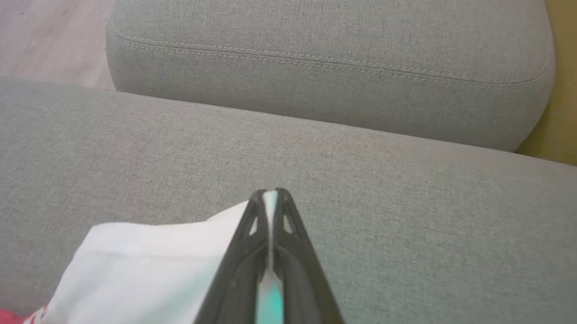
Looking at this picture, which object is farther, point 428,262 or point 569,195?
point 569,195

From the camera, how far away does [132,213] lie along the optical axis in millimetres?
182

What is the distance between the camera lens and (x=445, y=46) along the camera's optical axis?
0.983ft

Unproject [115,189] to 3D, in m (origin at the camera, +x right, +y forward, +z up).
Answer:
(-0.123, 0.192, -0.020)

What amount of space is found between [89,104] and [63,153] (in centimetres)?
6.1

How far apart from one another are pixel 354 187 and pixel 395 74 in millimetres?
160

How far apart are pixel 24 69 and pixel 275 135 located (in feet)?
3.094

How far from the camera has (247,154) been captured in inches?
8.53

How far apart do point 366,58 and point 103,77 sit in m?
0.734

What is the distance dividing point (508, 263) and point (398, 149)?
0.342 ft

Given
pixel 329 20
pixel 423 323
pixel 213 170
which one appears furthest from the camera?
pixel 329 20

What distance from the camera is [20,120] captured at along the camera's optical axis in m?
0.230

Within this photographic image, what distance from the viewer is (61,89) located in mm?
263

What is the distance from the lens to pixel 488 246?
0.610 ft

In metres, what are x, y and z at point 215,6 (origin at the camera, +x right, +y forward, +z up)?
(-0.083, 0.318, 0.176)

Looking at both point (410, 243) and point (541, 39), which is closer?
point (410, 243)

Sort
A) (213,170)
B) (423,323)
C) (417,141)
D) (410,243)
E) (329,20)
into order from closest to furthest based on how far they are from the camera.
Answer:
(423,323) < (410,243) < (213,170) < (417,141) < (329,20)

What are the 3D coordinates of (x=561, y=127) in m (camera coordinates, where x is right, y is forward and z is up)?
(0.316, 0.341, 0.040)

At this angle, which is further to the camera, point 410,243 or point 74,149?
point 74,149

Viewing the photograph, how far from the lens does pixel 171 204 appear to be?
0.187 metres

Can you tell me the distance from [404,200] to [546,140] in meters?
0.286

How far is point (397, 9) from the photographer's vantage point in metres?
0.308

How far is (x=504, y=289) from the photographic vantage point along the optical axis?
17.2 cm
